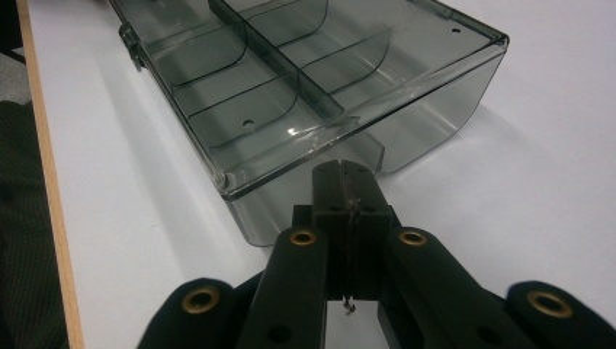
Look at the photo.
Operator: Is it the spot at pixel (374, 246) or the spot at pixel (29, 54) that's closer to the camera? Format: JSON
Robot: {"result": "spot at pixel (374, 246)"}
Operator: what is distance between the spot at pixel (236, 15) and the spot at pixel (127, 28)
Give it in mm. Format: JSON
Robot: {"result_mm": 69}
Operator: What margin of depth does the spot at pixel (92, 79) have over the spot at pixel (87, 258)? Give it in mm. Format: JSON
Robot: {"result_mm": 72}
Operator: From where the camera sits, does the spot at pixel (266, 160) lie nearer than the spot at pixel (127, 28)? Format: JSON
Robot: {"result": true}
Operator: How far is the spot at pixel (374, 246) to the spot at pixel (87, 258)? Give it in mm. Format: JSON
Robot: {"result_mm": 120}
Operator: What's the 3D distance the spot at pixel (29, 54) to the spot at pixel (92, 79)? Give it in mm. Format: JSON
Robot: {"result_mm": 67}
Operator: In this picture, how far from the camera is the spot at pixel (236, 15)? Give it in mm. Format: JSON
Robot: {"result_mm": 191}
